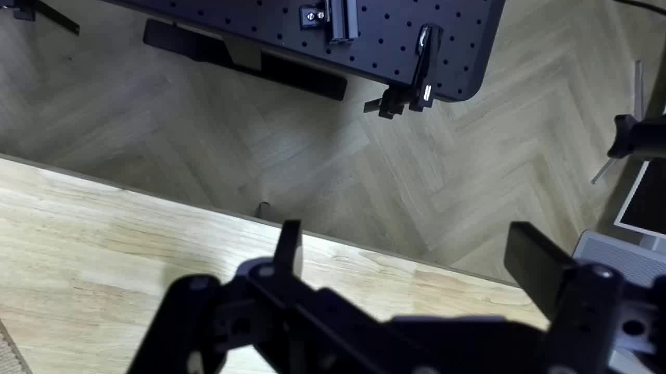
### Can you tell me whether the spot at (315, 272) or the spot at (348, 135) is closer to the camera?
The spot at (315, 272)

### Assess if the spot at (405, 286) is at a larger distance from the camera than the spot at (213, 115). True or false?
False

### Is the spot at (43, 19) at less than 160 centimetres from the camera? True or false?
True

### Let me know the depth of the spot at (122, 311). A rough figure will do. Don't use digits.
Fifty-four centimetres

### the depth at the spot at (117, 147)? A rough figure will do. Don't use digits.
One hundred fourteen centimetres

### Judging from the image, how far is the spot at (117, 147) from the spot at (315, 272)? A rough figure will do. Don't use digits.
Eighty-seven centimetres

### How far do you reckon the spot at (405, 286) is from the spot at (213, 115)? A rough figure will do. Don't use digits.
Eighty-four centimetres

